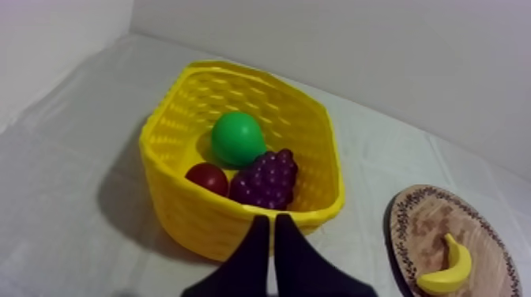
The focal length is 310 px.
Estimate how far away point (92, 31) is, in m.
0.501
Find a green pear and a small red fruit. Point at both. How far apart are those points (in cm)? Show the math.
Green pear: pixel (237, 139), depth ≈ 35.9 cm
Small red fruit: pixel (207, 178), depth ≈ 30.6 cm
Difference in the image plane ≈ 4.9 cm
Depth difference = 35.9 − 30.6 = 5.3 cm
Straight-line distance = √(difference in the image plane² + depth difference²) = √(4.9² + 5.3²) = 7.2 cm
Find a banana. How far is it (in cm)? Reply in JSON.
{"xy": [457, 272], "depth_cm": 30.6}
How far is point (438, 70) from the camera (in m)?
0.584
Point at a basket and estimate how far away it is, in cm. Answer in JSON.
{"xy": [197, 213], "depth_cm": 23.2}
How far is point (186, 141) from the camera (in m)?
0.375
